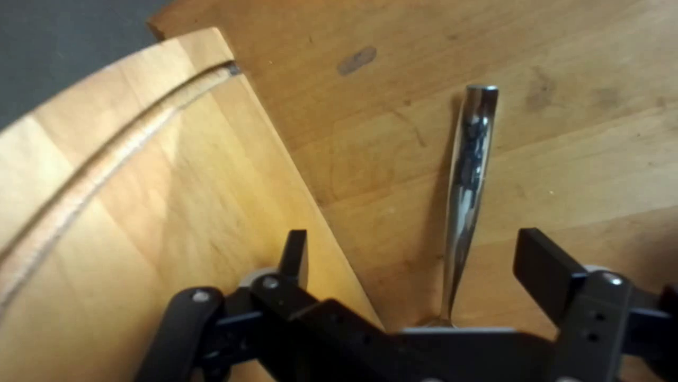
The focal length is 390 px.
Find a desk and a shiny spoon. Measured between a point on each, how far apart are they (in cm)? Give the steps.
Desk: at (370, 132), depth ≈ 19.6 cm
Shiny spoon: at (465, 196), depth ≈ 19.0 cm
Offset across the image ≈ 5.6 cm
Depth offset = 19.6 - 19.0 = 0.6 cm
Distance = sqrt(offset across the image^2 + depth offset^2) = sqrt(5.6^2 + 0.6^2) = 5.6 cm
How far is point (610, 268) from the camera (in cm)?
19.4
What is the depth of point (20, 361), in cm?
9.1
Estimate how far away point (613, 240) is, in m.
0.19
